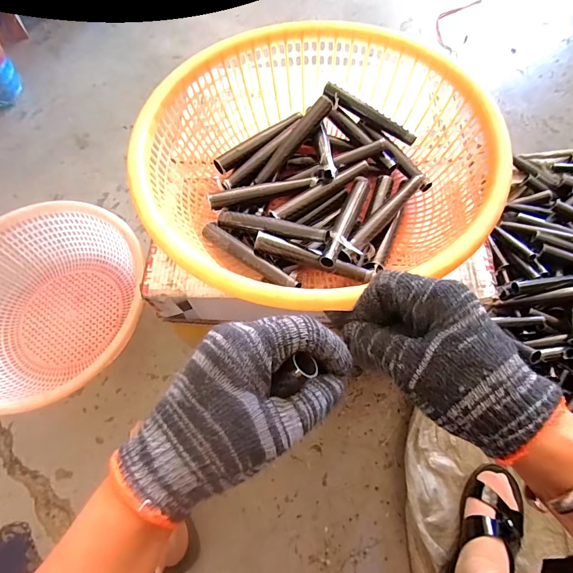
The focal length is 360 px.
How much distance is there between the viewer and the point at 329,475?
0.635 metres

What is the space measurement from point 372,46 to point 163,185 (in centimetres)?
33.2

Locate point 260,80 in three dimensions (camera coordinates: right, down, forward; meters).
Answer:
(-0.037, -0.294, 0.520)

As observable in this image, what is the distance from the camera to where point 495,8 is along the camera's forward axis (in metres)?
1.102

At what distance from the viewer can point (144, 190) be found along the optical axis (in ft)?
1.245

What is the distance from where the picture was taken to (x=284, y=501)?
61.9cm

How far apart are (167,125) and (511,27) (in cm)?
116.0

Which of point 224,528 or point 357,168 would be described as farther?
point 224,528

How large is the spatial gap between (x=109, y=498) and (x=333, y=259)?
0.300 m

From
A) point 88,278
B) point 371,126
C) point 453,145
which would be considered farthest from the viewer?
point 88,278

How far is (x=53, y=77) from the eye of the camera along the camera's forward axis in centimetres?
107.0

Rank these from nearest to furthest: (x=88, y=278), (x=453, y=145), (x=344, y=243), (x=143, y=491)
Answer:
(x=143, y=491) → (x=344, y=243) → (x=453, y=145) → (x=88, y=278)

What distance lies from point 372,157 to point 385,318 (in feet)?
1.122

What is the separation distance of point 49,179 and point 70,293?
0.343m

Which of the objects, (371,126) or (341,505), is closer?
(371,126)

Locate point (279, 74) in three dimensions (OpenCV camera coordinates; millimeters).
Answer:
(-10, -305, 522)

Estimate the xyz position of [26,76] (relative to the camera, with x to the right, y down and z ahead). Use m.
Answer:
(-0.766, -0.620, 1.072)

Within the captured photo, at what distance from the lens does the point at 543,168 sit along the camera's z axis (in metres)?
0.847

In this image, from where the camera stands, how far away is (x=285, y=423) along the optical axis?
7.47 inches

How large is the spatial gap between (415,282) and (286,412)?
4.27 inches

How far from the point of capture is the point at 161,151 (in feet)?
1.441

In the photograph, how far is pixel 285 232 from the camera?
0.426m

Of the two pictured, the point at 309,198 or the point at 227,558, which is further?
the point at 227,558
